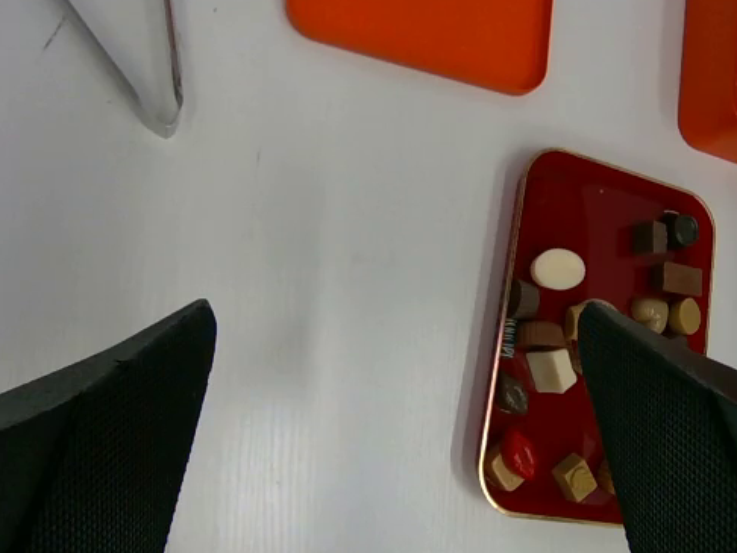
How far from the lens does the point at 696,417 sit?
0.091 m

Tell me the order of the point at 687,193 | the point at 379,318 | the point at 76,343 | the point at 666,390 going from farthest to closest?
the point at 687,193 > the point at 379,318 > the point at 76,343 > the point at 666,390

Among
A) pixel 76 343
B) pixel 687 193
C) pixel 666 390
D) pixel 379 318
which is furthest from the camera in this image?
pixel 687 193

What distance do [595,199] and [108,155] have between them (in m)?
0.315

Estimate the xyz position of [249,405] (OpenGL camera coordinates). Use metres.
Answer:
(-0.066, -0.071, -0.340)

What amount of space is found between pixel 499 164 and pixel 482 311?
0.330ft

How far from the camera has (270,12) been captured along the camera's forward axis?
36.1 centimetres

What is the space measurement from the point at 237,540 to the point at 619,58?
417 millimetres

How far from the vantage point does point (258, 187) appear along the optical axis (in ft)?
1.151

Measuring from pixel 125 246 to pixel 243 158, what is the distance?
0.266 feet

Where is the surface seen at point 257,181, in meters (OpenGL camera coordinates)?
(-0.065, 0.056, -0.351)

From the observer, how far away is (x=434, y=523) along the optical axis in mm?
363

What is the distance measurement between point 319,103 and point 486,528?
28.2cm

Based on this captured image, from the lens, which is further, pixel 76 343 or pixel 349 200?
pixel 349 200

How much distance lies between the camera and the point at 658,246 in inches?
15.88

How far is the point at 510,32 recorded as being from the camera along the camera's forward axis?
0.405 m

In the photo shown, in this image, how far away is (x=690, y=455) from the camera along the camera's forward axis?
93 mm

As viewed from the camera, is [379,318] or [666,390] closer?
[666,390]

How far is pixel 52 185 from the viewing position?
0.321 m

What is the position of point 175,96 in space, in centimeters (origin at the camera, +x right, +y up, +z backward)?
(-11.0, 10.3, -34.2)

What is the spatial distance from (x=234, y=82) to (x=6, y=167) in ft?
0.418

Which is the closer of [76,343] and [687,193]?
[76,343]

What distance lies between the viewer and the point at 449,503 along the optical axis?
0.367m
